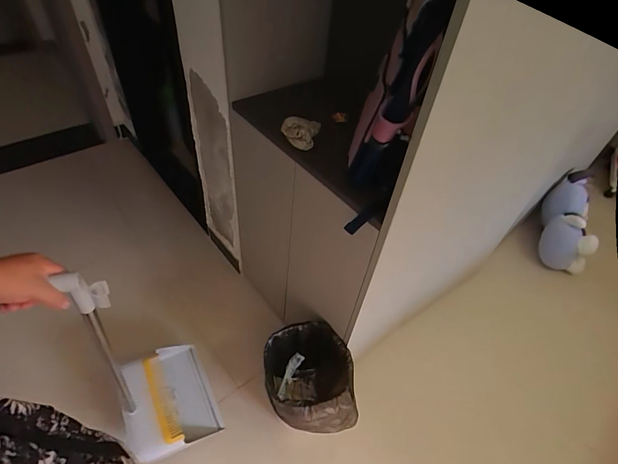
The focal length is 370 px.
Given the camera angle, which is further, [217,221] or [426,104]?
[217,221]

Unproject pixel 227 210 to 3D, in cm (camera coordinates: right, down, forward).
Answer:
(-30.4, -8.1, 138.0)

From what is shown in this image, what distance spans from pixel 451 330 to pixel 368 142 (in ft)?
3.09

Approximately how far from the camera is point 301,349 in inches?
44.91

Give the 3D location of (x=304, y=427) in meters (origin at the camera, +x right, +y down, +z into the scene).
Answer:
(-0.013, 0.514, 0.969)

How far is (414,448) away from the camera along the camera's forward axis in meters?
1.16

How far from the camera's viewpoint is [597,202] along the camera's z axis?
1.90 meters

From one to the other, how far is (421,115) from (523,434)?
1146 millimetres

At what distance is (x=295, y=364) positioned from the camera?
114.1 cm

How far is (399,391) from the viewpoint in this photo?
1.23 m

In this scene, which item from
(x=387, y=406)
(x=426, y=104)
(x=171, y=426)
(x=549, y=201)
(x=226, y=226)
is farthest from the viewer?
(x=549, y=201)

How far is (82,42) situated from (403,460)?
7.494 feet

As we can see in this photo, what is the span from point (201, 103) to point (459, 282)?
1.18 metres

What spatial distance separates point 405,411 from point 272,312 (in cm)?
65.0

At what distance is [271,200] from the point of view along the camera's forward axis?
1.18m

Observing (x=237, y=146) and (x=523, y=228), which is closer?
(x=237, y=146)

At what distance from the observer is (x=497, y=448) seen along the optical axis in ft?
3.73

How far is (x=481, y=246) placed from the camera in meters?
1.21

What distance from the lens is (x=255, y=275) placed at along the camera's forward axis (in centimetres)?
153.0

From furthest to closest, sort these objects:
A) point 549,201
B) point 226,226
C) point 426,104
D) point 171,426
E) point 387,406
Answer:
point 549,201
point 226,226
point 387,406
point 171,426
point 426,104

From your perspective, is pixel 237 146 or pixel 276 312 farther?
pixel 276 312

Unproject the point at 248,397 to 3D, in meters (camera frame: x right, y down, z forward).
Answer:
(-0.201, 0.552, 1.231)

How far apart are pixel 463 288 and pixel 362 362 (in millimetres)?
536
